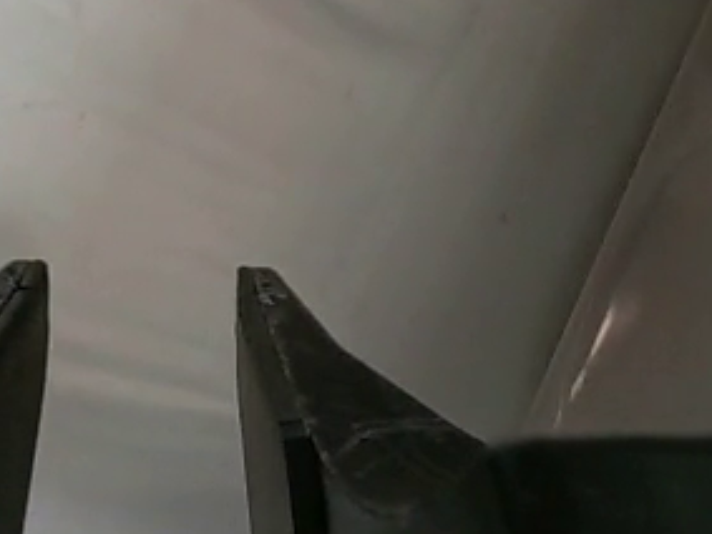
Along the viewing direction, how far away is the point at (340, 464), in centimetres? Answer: About 7.7 cm.
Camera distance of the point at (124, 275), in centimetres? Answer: Around 24.3 cm.
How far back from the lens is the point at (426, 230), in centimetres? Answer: About 31.7 cm from the camera.
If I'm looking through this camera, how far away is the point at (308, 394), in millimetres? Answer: The point at (308, 394) sits about 95 mm away.
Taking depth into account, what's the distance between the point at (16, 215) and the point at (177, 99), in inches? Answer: I'd say 1.9 in.
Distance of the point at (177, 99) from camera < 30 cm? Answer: yes
